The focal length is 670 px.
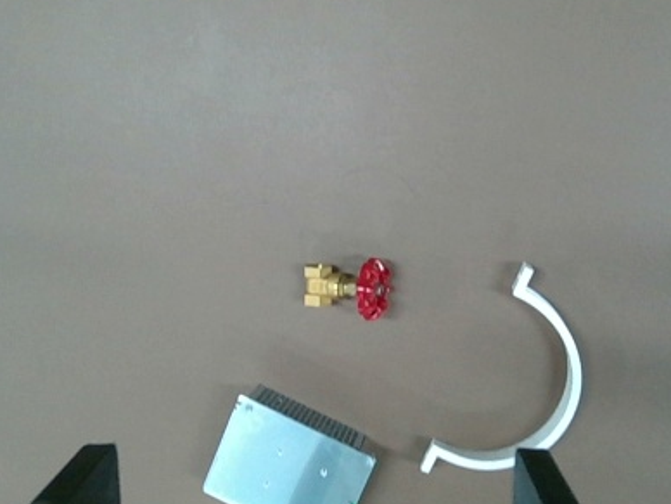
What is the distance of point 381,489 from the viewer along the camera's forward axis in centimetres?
61.3

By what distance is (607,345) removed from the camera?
0.560m

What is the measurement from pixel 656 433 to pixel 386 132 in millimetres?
344

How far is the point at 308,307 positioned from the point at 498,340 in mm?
169

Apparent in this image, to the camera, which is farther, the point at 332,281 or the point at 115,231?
the point at 115,231

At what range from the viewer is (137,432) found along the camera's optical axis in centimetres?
65.2

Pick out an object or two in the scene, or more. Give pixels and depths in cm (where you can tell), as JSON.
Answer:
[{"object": "white half-ring clamp", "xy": [575, 381]}, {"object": "grey metal box", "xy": [293, 473], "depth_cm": 58.8}, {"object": "red-handled brass valve", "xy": [348, 288], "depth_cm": 57.2}]

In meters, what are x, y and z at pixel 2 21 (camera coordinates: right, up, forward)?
(-0.309, 0.214, 0.622)

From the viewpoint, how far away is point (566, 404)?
0.556 meters

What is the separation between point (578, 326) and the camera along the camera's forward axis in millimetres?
562

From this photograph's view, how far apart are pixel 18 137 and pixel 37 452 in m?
0.308

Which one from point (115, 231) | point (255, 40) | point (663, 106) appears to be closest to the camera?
point (663, 106)

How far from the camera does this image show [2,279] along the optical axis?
2.155 ft

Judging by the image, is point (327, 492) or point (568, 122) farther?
point (327, 492)

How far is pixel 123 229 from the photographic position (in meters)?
0.628

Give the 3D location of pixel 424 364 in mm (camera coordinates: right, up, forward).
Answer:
(79, -99, 592)

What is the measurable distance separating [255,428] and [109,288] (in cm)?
19.2

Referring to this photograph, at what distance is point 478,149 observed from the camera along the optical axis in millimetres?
559
